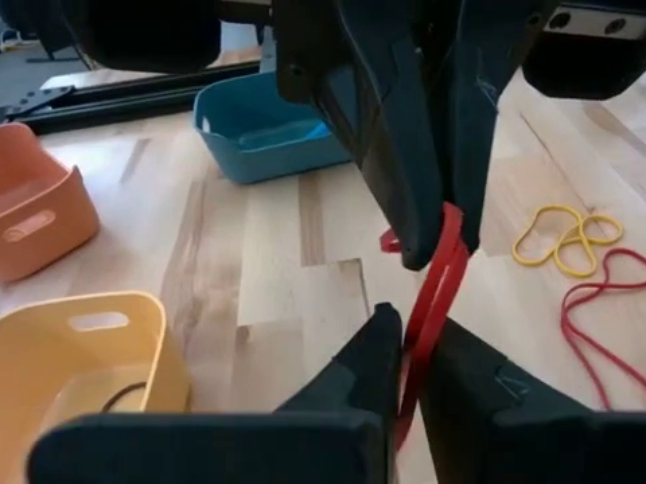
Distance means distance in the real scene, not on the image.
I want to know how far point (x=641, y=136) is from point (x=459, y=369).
approximately 41.1 centimeters
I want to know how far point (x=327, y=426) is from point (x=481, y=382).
approximately 3.8 centimeters
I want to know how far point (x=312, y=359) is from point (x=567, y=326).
approximately 15.4 centimeters
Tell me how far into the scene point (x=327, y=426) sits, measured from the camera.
approximately 3.5 centimeters
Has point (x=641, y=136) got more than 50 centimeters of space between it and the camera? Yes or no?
no
